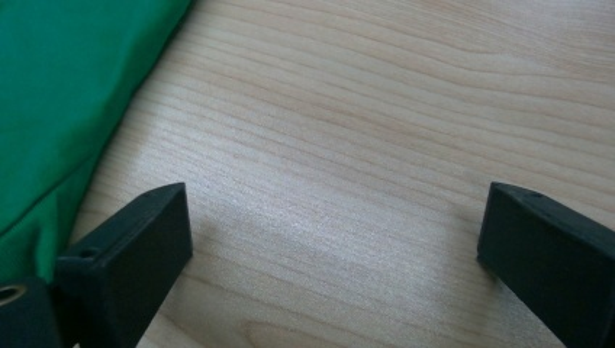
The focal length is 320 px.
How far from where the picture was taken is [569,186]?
0.345ft

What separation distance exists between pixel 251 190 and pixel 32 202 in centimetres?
6.2

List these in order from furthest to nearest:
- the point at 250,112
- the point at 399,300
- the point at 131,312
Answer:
1. the point at 250,112
2. the point at 399,300
3. the point at 131,312

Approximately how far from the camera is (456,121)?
0.381ft

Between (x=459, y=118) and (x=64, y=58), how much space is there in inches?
6.11

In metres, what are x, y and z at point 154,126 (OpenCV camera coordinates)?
(-0.056, -0.017, 0.116)

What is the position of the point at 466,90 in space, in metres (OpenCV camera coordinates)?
(0.062, -0.032, 0.122)

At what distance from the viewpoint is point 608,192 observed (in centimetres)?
10.4

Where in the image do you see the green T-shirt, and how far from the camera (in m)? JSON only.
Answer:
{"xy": [58, 94], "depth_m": 0.117}

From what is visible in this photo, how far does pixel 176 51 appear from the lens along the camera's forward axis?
0.430 feet

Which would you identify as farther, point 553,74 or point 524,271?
point 553,74

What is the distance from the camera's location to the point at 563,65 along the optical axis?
126 millimetres

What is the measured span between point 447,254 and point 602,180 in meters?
0.062

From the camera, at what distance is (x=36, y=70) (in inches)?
4.82

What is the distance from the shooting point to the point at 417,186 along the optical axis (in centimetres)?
10.6

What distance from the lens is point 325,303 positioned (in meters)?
0.091

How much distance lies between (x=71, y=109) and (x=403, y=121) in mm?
118

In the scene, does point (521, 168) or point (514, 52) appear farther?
point (514, 52)
